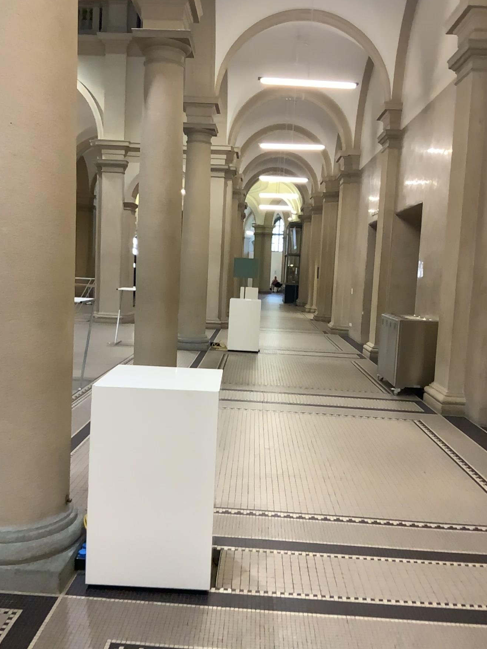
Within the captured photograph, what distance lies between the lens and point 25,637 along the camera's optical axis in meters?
2.47

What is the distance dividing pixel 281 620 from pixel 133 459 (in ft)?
3.23

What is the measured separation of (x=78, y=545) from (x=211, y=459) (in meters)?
0.89

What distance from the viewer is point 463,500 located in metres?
4.23

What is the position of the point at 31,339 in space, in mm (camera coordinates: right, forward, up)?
(-1019, 2839, -70)

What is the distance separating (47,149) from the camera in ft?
9.19

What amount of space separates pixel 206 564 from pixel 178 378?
3.01 ft

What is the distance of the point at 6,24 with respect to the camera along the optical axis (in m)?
2.68

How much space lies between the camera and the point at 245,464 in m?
4.75

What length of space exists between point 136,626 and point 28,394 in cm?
116

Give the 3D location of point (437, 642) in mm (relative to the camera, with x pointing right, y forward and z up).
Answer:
(835, 2593, -1370)

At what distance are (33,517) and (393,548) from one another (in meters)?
2.00

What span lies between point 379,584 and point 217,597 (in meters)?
0.84

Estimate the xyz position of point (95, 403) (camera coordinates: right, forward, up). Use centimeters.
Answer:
(-70, 281, -37)

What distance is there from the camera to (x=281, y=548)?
11.1 ft

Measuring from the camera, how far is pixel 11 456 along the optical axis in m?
2.88

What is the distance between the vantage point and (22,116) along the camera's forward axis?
2.73 metres

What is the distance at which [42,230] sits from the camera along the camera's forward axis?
282cm
